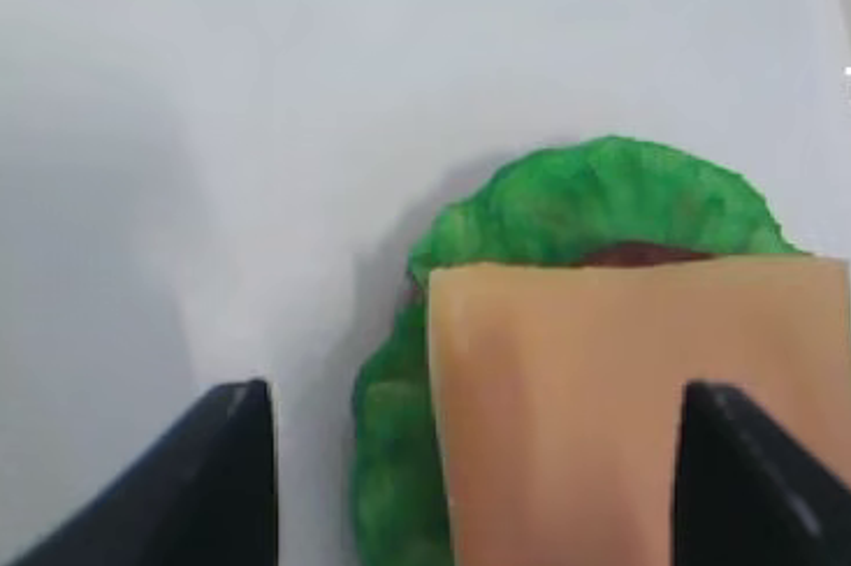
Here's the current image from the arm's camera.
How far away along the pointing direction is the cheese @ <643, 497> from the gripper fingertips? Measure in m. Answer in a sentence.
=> The forward distance from the fingertips along the gripper's pointing direction to the cheese @ <643, 497> is 0.048 meters.
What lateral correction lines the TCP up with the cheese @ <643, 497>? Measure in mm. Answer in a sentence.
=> I need to move sideways to line up with the cheese @ <643, 497>, and the move is 27 millimeters right.
